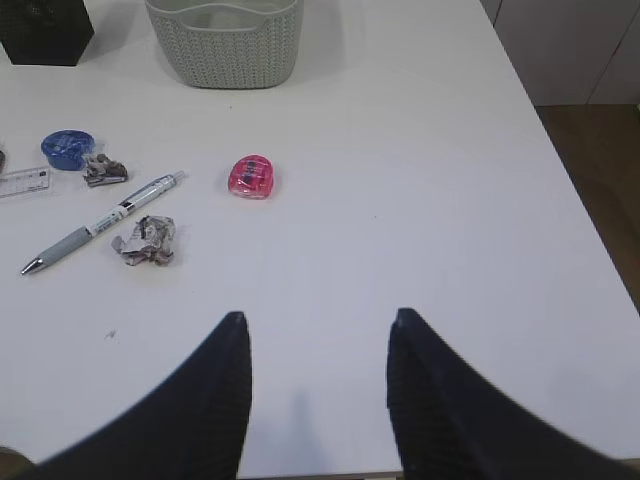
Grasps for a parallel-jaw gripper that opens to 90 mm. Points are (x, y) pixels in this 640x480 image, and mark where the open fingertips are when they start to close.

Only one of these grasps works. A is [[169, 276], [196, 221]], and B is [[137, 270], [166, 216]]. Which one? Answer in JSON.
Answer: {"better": "B", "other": "slips"}

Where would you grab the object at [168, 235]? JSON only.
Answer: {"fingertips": [[107, 260], [189, 228]]}

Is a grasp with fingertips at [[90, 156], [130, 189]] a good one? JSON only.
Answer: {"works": false, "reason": "blocked"}

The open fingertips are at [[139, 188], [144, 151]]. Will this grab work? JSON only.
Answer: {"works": false, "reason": "misses"}

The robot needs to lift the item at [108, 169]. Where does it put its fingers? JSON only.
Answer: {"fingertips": [[100, 194], [112, 155]]}

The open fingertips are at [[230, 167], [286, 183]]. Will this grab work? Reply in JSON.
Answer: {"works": true}

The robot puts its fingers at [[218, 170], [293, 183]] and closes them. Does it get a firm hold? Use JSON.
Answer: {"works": true}

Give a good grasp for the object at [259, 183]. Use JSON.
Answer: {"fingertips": [[217, 185], [286, 177]]}

